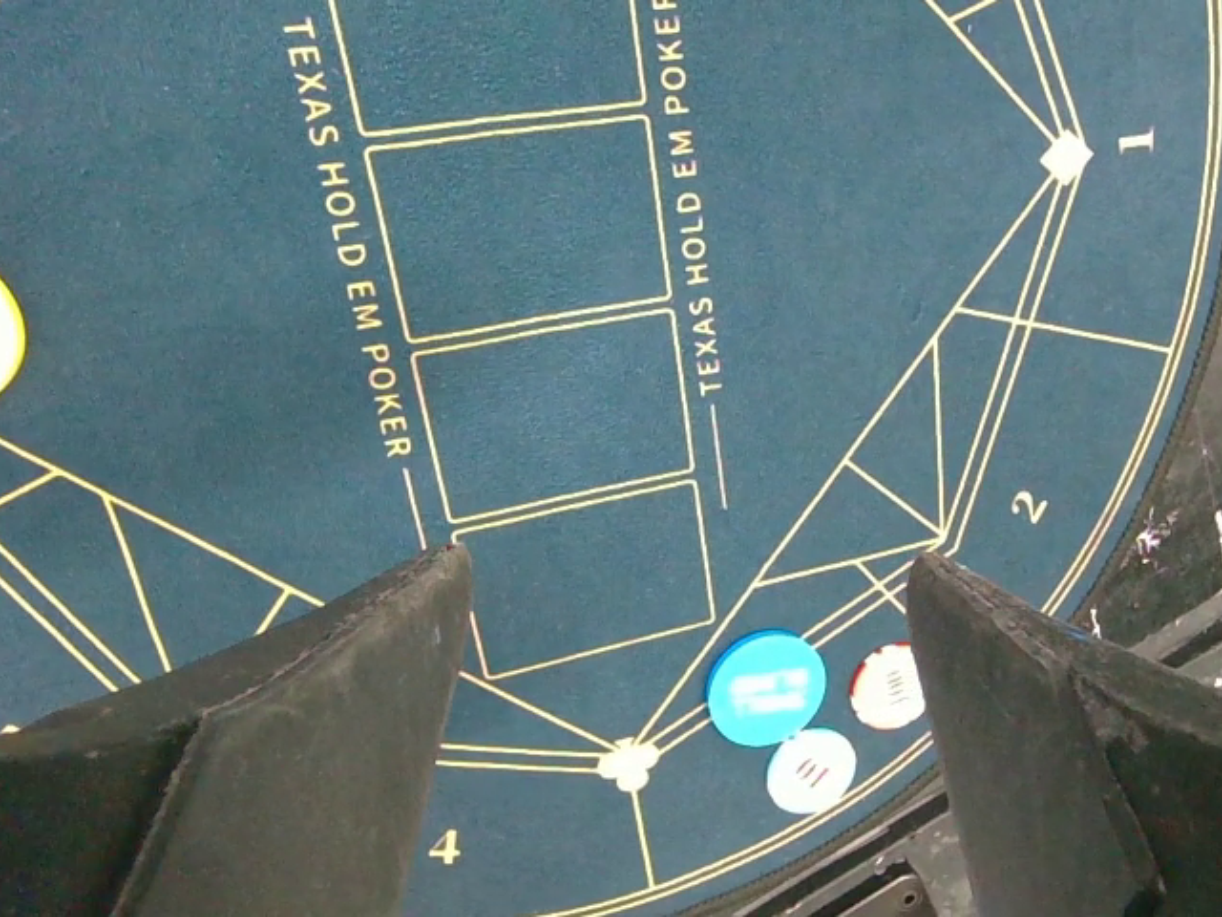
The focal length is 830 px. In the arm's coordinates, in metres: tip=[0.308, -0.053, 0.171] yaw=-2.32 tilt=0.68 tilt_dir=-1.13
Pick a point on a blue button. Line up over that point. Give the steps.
Blue button: at (764, 686)
Where the gripper would land: (565, 412)
Offset right in the image ≈ 0.076 m
Offset up in the image ≈ -0.115 m
Image right, in the arm's axes = (cos(yaw), sin(yaw)) = (cos(-2.32), sin(-2.32)) = (-0.681, -0.732)
Image up, in the arm's axes = (-sin(yaw), cos(yaw)) = (0.732, -0.681)
Move = offset right × image right + offset up × image up = 0.076 × (-0.681, -0.732) + (-0.115) × (0.732, -0.681) = (-0.136, 0.023) m
New position = tip + move = (0.308, -0.053) + (-0.136, 0.023) = (0.172, -0.030) m
Distance to move = √((-0.136)² + 0.023²) = 0.138 m
Lined up before moving (within 0.02 m)? 0.138 ≥ 0.02, so no
